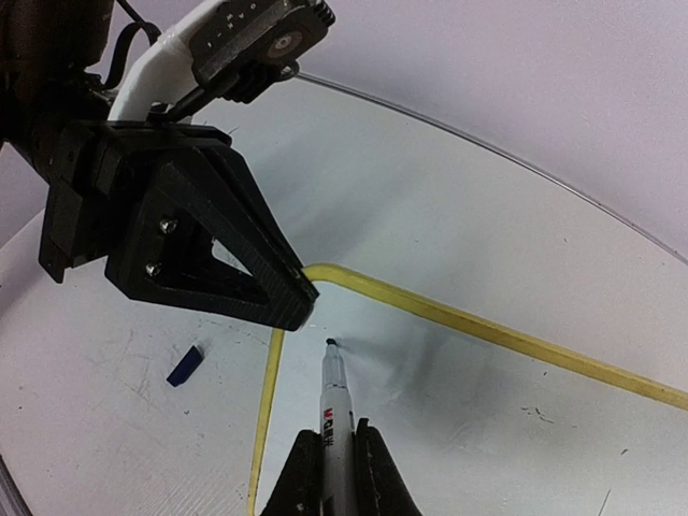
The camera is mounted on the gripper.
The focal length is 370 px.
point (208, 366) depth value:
12.4 in.
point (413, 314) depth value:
5.1 in.
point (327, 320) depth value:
5.6 in.
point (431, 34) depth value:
18.7 in.
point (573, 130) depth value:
16.8 in.
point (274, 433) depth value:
6.9 in.
